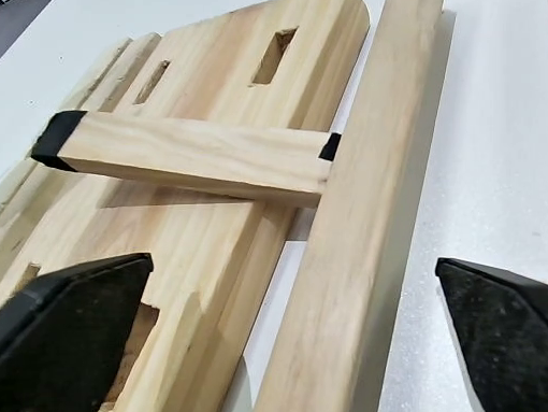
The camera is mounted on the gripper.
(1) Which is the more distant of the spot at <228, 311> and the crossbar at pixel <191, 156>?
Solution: the crossbar at pixel <191, 156>
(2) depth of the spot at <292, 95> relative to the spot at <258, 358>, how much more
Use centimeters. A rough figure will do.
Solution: 3 centimeters
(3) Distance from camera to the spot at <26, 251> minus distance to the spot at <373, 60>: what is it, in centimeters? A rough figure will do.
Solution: 6 centimeters
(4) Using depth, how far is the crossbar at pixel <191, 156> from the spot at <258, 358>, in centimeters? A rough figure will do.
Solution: 8 centimeters
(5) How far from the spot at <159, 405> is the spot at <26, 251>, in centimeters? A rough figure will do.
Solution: 14 centimeters
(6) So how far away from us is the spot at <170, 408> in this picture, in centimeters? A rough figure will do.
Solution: 10 centimeters
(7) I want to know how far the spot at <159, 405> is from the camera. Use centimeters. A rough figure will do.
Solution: 10 centimeters
